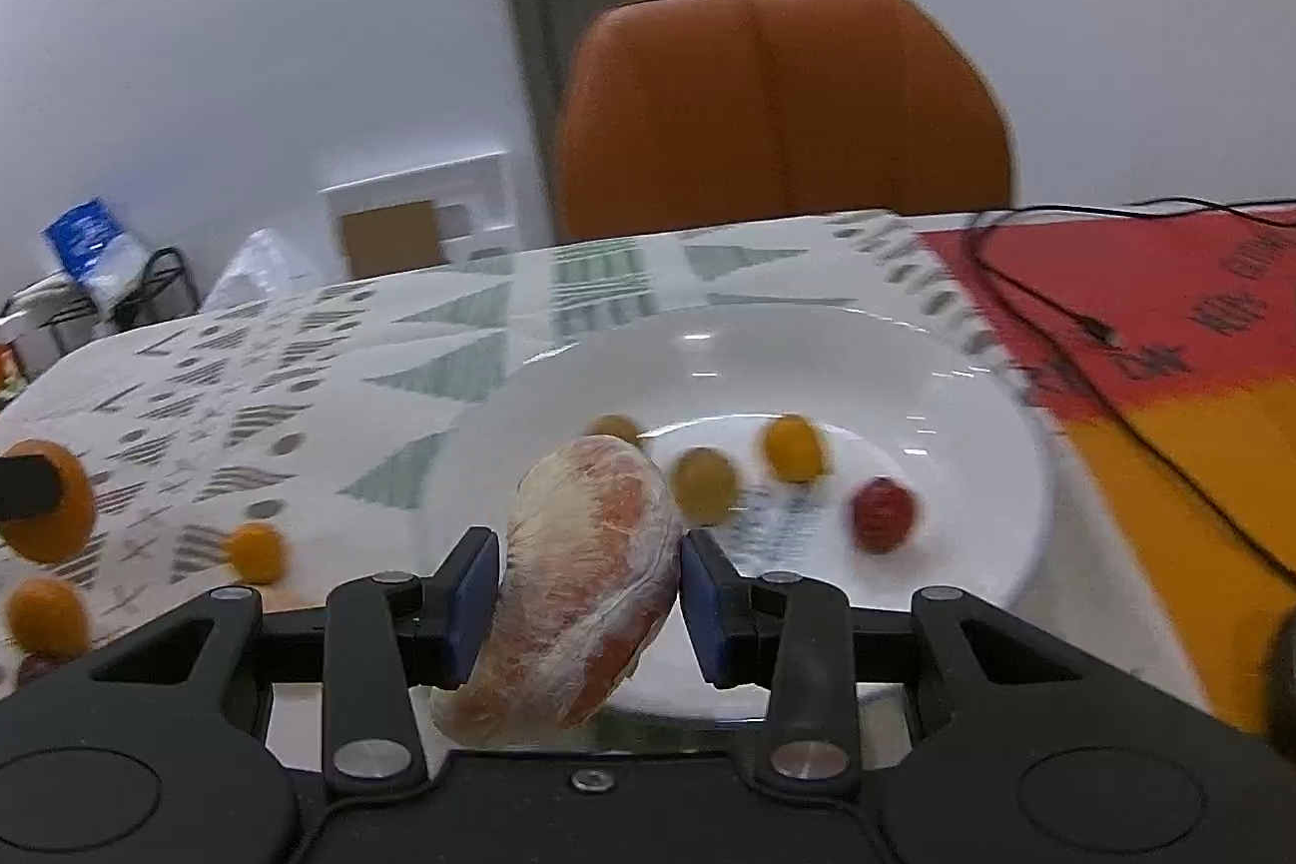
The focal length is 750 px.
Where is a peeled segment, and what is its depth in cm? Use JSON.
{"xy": [596, 524], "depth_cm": 12.3}
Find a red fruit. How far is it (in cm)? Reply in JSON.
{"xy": [884, 506], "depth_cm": 21.8}
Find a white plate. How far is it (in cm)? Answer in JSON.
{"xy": [907, 407], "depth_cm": 26.2}
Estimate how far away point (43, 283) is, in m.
1.632
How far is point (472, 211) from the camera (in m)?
1.697
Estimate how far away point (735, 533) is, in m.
0.247
